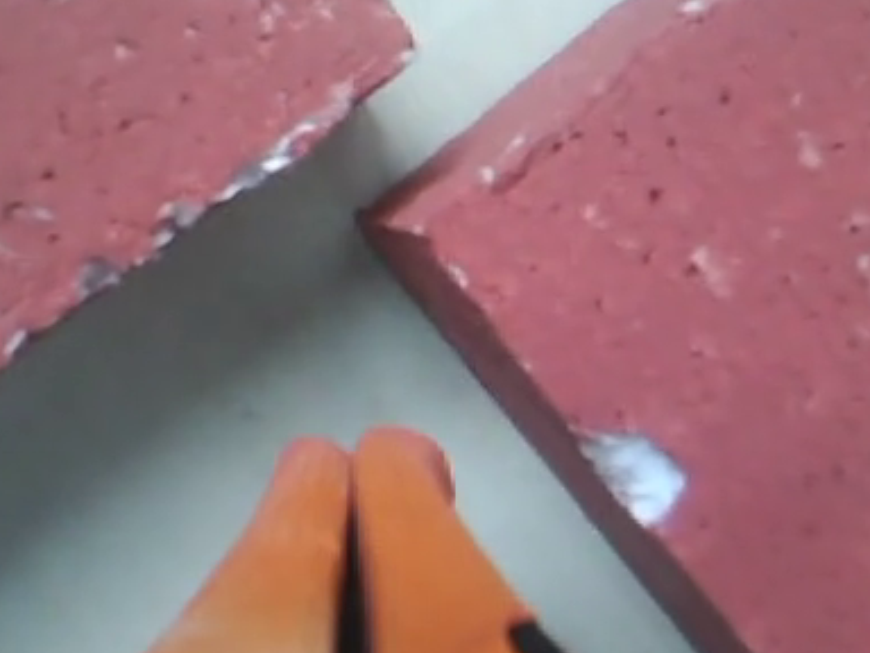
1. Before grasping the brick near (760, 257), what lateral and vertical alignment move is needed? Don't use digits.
right two inches and up one inch
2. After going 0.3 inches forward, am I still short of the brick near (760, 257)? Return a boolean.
true
